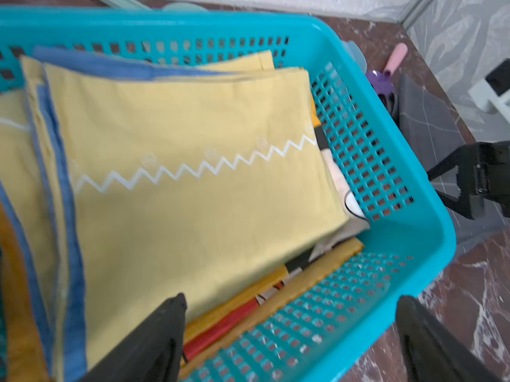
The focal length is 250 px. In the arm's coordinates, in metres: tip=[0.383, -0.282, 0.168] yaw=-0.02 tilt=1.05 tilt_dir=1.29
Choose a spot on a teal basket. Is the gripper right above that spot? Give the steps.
Teal basket: pixel (296, 352)
Going straight down, the gripper lands at: (220, 316)
Error right in the picture ≈ 0.037 m
Error up in the picture ≈ -0.019 m
Picture right, in the arm's axes = (cos(yaw), sin(yaw)) = (cos(-0.02), sin(-0.02)) = (1.000, -0.020)
Picture up, in the arm's axes = (-sin(yaw), cos(yaw)) = (0.020, 1.000)
Move = error right × picture right + error up × picture up = 0.037 × (1.000, -0.020) + (-0.019) × (0.020, 1.000) = (0.037, -0.020) m
Target = tip + move = (0.383, -0.282) + (0.037, -0.020) = (0.420, -0.302) m
Distance to move = √(0.037² + (-0.020)²) = 0.042 m
Lined up (within 0.02 m)? 0.042 ≥ 0.02, so no
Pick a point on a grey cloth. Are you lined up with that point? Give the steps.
Grey cloth: pixel (428, 125)
Going straight down, the gripper lands at: (220, 316)
Error right in the picture ≈ 0.320 m
Error up in the picture ≈ 0.271 m
Picture right, in the arm's axes = (cos(yaw), sin(yaw)) = (cos(-0.02), sin(-0.02)) = (1.000, -0.020)
Picture up, in the arm's axes = (-sin(yaw), cos(yaw)) = (0.020, 1.000)
Move = error right × picture right + error up × picture up = 0.320 × (1.000, -0.020) + 0.271 × (0.020, 1.000) = (0.325, 0.265) m
Target = tip + move = (0.383, -0.282) + (0.325, 0.265) = (0.708, -0.017) m
Distance to move = √(0.325² + 0.265²) = 0.419 m
Lined up (within 0.02 m)? 0.419 ≥ 0.02, so no
